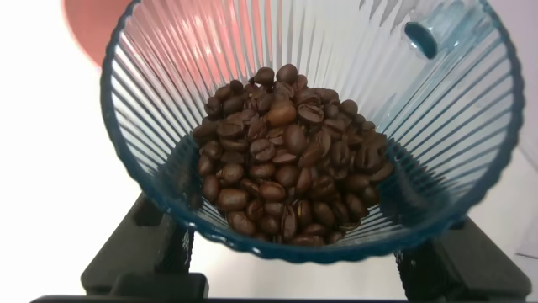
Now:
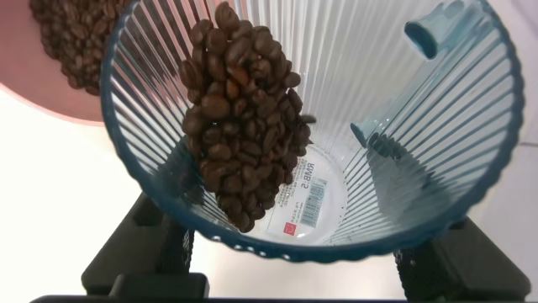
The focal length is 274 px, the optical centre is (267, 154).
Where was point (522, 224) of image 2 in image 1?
out of view
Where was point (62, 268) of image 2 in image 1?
[55, 219]
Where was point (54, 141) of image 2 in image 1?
[98, 108]
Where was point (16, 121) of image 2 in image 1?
[79, 86]
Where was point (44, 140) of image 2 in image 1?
[92, 104]
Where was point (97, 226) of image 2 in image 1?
[100, 189]
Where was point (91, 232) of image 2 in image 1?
[93, 193]
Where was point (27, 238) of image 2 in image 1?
[42, 179]
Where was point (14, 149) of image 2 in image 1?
[69, 105]
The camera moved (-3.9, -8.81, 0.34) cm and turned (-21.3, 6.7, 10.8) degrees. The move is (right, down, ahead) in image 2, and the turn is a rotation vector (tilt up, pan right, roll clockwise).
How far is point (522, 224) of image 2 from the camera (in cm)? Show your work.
In image 1: out of view, so can't triangulate
Depth: about 38.9 cm
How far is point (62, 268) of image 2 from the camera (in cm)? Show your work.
In image 1: (55, 219)
Lens distortion: small
With the camera's turn undone = (55, 219) rotated by (21.3, -6.7, -10.8) degrees = (18, 161)
Parallax in y = 161 - 268 = -107 px
Pixels from centre = 161 - 154 = 7 px
Depth = (focal length * move down - pixels from centre * move ahead) / parallax = (274 * (-8.81) - 7 * 0.34) / (-107) = (-2413.94 - 2.38) / (-107) = -2416.32 / (-107) = 22.6 cm
